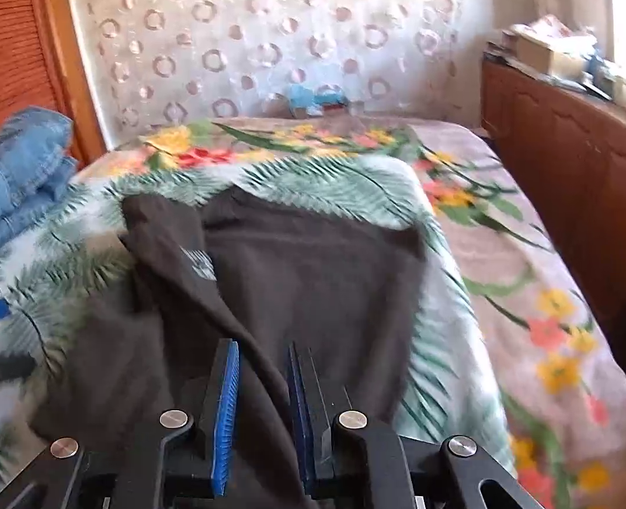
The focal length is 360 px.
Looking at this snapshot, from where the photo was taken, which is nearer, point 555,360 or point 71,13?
point 555,360

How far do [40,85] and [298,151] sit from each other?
1.00 m

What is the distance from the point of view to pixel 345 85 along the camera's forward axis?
195.9 cm

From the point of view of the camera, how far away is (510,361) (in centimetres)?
54.2

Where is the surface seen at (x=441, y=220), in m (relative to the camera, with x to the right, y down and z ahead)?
(0.330, -0.088, 0.887)

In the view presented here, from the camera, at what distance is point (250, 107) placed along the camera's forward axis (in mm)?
2039

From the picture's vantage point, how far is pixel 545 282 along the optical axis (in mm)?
683

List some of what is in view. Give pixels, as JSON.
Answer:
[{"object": "black pants", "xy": [293, 283]}, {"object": "wooden cabinets", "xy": [574, 153]}]

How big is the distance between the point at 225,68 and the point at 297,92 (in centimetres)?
44.7

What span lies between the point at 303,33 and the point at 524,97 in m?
1.22

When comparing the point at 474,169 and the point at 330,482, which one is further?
the point at 474,169

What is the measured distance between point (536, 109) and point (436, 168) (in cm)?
78.3

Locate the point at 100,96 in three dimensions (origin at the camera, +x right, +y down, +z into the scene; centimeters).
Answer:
(-135.4, -106.9, 193.4)

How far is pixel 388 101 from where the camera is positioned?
199.1cm

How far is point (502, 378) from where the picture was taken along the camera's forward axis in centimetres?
51.9

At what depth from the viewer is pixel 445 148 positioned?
1229 millimetres

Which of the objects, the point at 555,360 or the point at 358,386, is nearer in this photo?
the point at 358,386

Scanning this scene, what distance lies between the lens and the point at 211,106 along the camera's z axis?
6.642 feet
